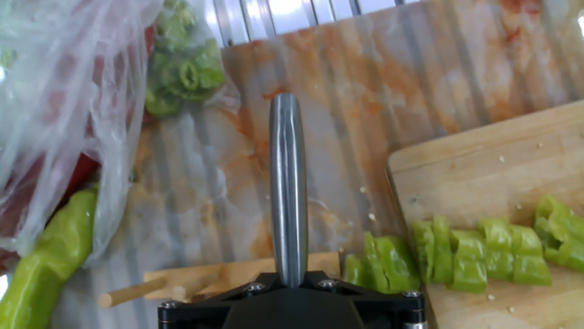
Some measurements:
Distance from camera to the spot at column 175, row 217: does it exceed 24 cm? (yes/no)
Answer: yes
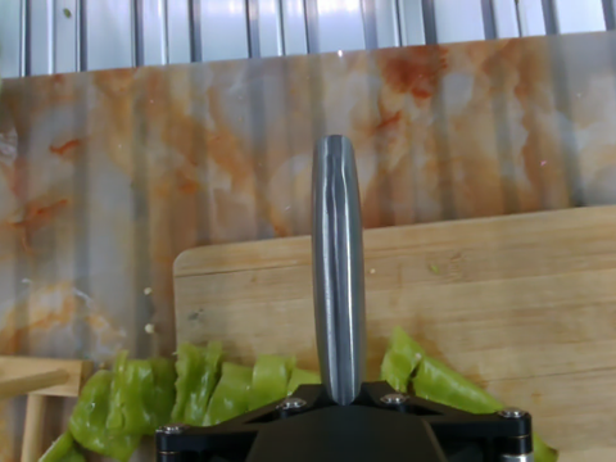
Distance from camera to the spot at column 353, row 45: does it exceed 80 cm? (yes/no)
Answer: no
